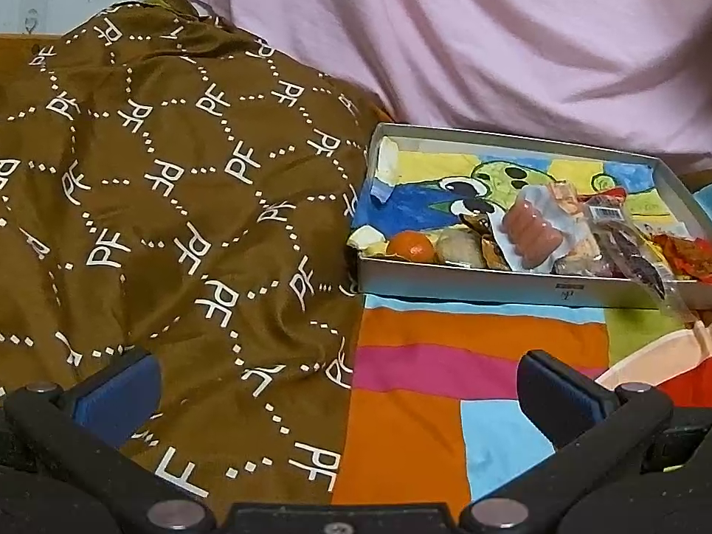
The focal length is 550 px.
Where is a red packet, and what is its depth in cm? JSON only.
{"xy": [702, 264], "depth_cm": 41.0}
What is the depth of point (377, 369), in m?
0.36
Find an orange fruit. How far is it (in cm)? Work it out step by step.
Location: (411, 247)
Edge pixels: (388, 243), (435, 250)
Size in the image = √((435 − 388)² + (250 − 243)²) = 48 px
Actual size ≈ 3.8 cm
Distance = focal length × actual size / size in the image = 550 × 3.8 / 48 = 43.5 cm
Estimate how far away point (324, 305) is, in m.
0.40
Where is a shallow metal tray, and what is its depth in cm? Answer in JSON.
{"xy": [481, 286], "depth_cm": 41.5}
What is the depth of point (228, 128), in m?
0.47
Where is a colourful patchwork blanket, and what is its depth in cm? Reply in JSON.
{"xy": [481, 378], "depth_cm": 35.8}
